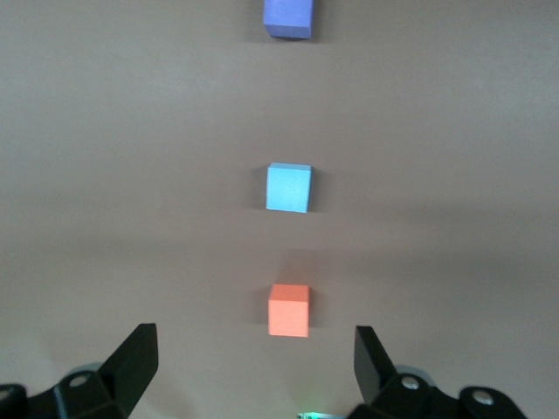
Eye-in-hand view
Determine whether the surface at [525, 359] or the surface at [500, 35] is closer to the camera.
The surface at [500, 35].
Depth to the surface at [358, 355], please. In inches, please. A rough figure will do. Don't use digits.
Six inches.
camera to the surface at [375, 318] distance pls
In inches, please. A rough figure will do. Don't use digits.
Twenty-three inches.
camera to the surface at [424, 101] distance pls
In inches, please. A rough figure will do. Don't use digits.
Nineteen inches.
